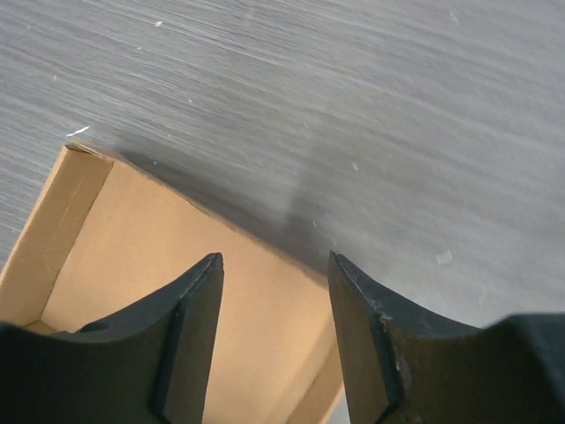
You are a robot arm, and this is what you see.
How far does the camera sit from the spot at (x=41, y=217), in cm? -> approx. 26.5 cm
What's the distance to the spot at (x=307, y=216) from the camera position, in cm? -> approx. 29.1 cm
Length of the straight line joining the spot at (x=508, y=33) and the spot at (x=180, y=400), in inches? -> approx. 12.9 in
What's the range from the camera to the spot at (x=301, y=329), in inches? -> approx. 11.6 in
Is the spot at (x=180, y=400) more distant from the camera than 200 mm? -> no
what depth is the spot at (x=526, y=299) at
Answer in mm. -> approx. 269 mm
